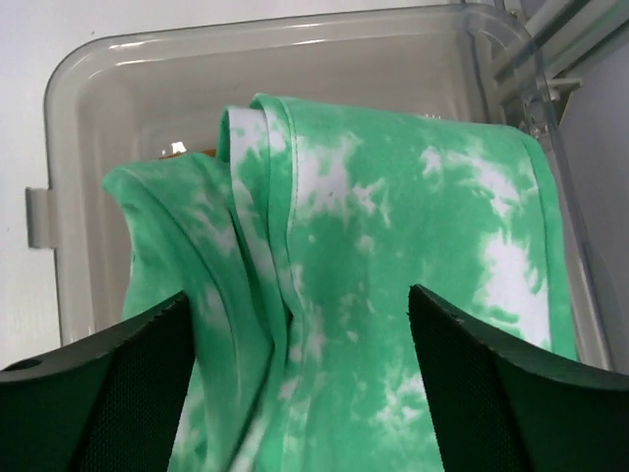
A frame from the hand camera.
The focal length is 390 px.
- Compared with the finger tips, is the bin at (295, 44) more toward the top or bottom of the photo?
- Top
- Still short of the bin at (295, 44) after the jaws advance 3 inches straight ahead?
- Yes
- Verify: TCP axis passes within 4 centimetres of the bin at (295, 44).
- Yes
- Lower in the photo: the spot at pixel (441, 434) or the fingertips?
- The spot at pixel (441, 434)
